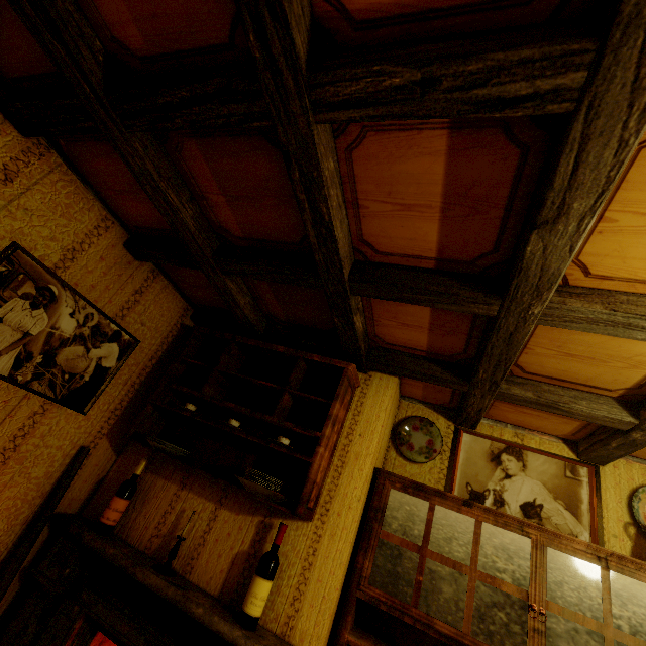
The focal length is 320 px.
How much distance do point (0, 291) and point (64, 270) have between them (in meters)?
0.32

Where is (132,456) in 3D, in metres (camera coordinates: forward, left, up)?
(2.44, 1.44, -1.01)

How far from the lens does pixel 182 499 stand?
219cm

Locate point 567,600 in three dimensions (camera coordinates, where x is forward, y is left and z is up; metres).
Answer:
(1.63, -1.23, -1.40)

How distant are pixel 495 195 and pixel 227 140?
106 cm

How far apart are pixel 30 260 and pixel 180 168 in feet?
3.25

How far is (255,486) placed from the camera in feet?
6.01

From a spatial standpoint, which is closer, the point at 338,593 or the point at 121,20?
the point at 121,20

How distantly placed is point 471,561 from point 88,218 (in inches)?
117

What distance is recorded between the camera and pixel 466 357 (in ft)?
6.61

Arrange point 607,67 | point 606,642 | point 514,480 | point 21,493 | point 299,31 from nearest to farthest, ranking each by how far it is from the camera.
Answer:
point 607,67 < point 299,31 < point 606,642 < point 21,493 < point 514,480

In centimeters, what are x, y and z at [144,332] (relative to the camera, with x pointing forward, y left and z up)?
(248, 137, -7)

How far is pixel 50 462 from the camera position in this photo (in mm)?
2025

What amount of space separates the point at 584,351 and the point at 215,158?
6.51 feet

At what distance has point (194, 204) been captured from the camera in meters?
1.72

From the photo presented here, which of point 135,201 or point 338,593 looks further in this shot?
point 135,201

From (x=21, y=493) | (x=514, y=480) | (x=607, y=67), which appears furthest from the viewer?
(x=514, y=480)

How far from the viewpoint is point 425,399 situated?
2.75m

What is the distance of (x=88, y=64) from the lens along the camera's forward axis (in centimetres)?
117

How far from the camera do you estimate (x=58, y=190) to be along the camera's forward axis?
180cm

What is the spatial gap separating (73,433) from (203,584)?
4.13 ft

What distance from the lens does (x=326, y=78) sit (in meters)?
0.91

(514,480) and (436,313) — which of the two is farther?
(514,480)
